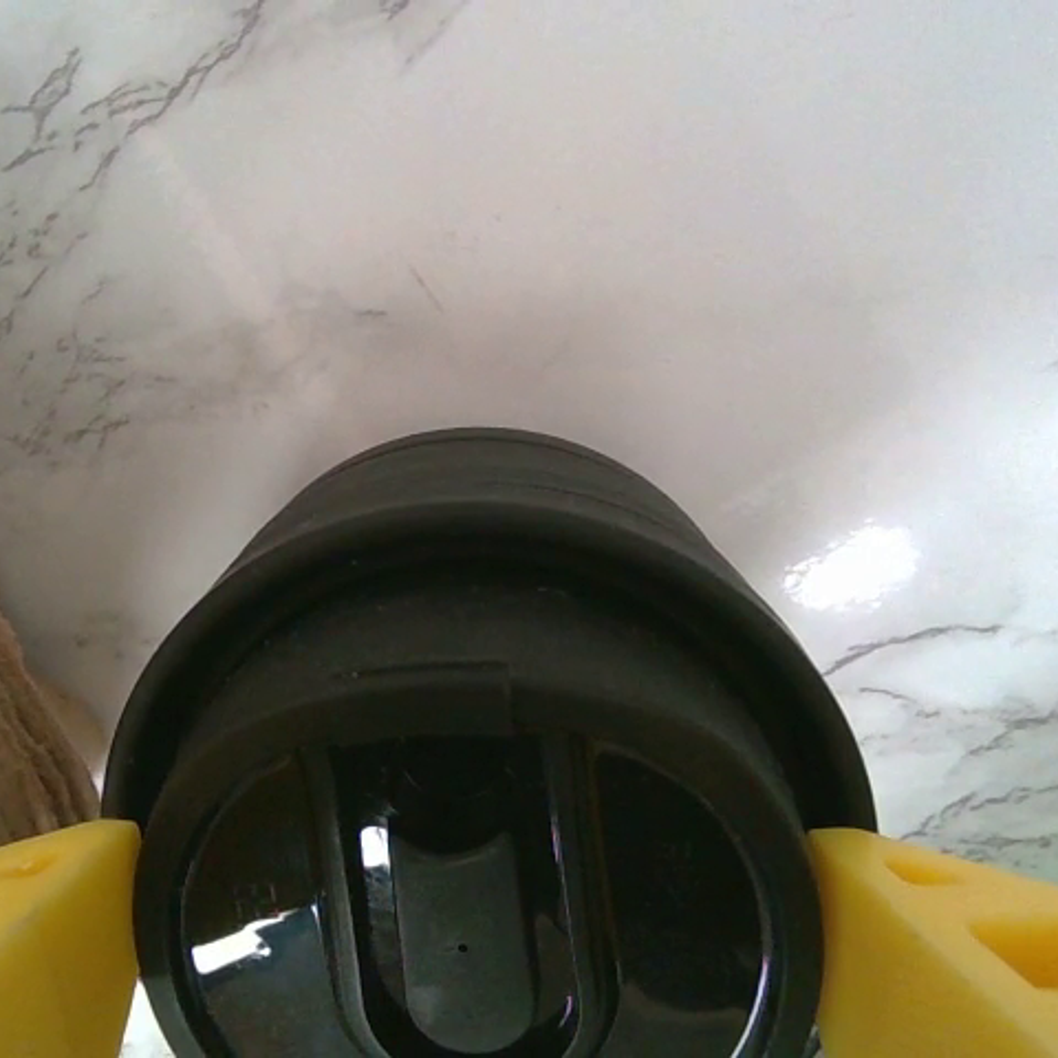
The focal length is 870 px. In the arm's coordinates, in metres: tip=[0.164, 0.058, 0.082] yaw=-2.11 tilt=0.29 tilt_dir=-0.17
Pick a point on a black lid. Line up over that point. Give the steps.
Black lid: pixel (479, 772)
Going straight down, the gripper lands at: (471, 866)
Error right in the picture: about 0.001 m
Error up in the picture: about 0.012 m
Picture right, in the arm's axes = (cos(yaw), sin(yaw)) = (cos(-2.11), sin(-2.11)) = (-0.513, -0.858)
Picture up, in the arm's axes = (-sin(yaw), cos(yaw)) = (0.858, -0.513)
Move = error right * picture right + error up * picture up = 0.001 * (-0.513, -0.858) + 0.012 * (0.858, -0.513) = (0.010, -0.007) m
Target = tip + move = (0.164, 0.058) + (0.010, -0.007) = (0.174, 0.051) m
Length of the move = sqrt(0.010^2 + (-0.007)^2) = 0.012 m
Lined up already (within 0.02 m)? 0.012 < 0.02, so yes
